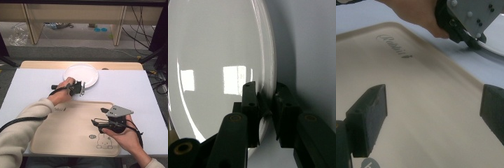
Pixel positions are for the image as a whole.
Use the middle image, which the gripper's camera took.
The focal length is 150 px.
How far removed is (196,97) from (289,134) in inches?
5.87

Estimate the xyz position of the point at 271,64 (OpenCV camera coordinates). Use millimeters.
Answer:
(11, -11, 90)

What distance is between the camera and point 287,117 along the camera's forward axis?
70 millimetres

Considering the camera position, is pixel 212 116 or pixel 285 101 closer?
pixel 285 101

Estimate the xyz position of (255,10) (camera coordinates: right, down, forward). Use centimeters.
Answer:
(0.2, -4.6, 9.4)

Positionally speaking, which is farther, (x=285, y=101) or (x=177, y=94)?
(x=177, y=94)

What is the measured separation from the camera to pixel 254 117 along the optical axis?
0.237 ft

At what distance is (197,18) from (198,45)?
3.1 cm

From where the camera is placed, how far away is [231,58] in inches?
5.21

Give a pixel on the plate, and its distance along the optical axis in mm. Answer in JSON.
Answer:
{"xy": [214, 70], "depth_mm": 162}

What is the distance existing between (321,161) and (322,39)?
6.7cm

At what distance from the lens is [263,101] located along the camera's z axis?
86 millimetres

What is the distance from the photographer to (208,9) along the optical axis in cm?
16.1

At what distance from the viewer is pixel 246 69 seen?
114mm

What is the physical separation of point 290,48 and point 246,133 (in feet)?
0.22

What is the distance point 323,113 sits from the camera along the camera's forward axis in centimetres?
8.9

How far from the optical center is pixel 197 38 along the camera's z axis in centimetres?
18.1

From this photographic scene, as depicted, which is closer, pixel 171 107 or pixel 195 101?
pixel 195 101
